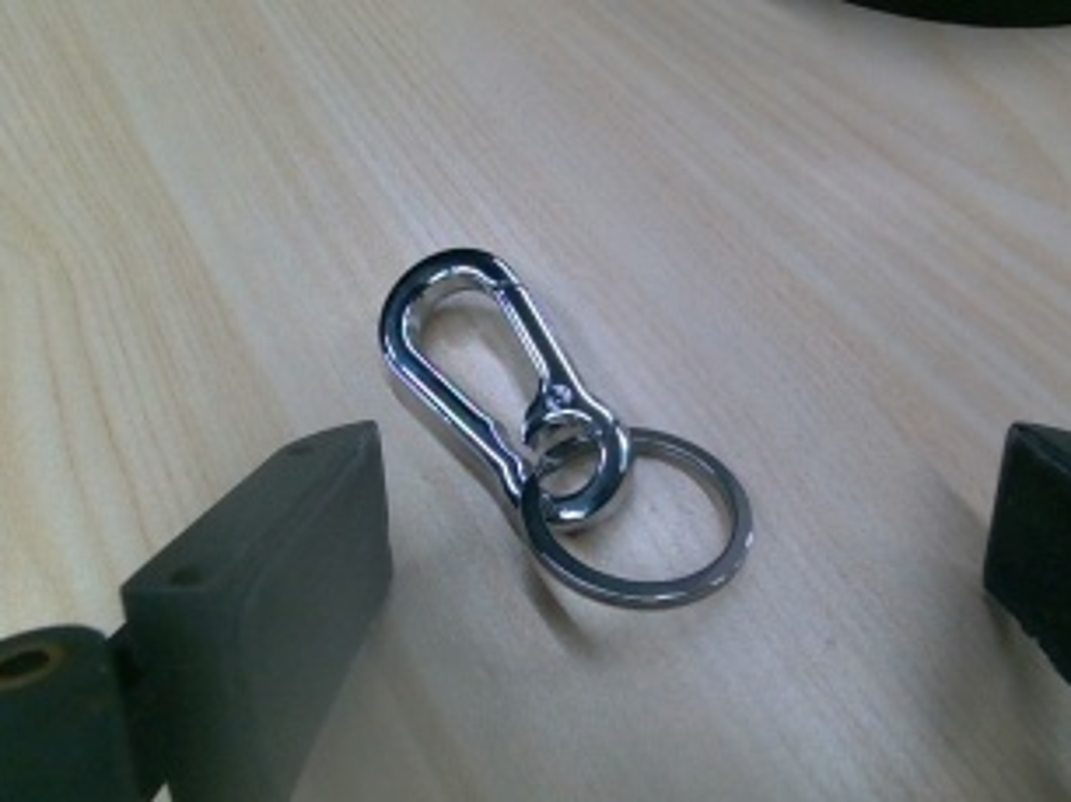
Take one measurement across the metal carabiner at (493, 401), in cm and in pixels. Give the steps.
Real size ~ 1.9 cm
Edges: (457, 429), (561, 351)
Size in pixels = sqrt((561 - 457)**2 + (429 - 351)**2) = 130 px
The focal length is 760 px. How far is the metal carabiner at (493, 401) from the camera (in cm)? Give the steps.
Distance from the camera = focal length * real size / size in pixels = 760 * 1.9 / 130 = 11.1 cm
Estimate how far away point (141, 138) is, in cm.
14.4
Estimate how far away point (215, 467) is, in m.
0.111
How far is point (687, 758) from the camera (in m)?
0.091
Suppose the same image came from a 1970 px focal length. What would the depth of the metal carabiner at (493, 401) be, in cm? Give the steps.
Distance from the camera = focal length * real size / size in pixels = 1970 * 1.9 / 130 = 28.8 cm
